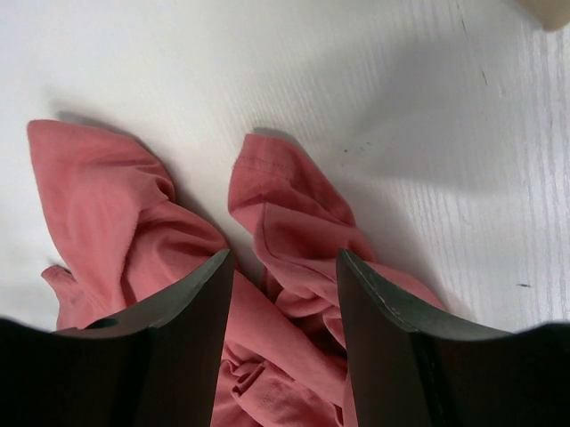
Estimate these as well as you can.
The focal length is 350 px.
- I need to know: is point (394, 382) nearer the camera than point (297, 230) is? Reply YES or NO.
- YES
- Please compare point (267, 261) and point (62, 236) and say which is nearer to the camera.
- Looks like point (267, 261).
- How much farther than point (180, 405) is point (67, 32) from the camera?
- Roughly 16.3 centimeters farther from the camera.
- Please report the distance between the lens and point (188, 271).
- Maybe 21.6 centimeters.
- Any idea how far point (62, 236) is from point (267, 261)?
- Around 21.2 centimeters.
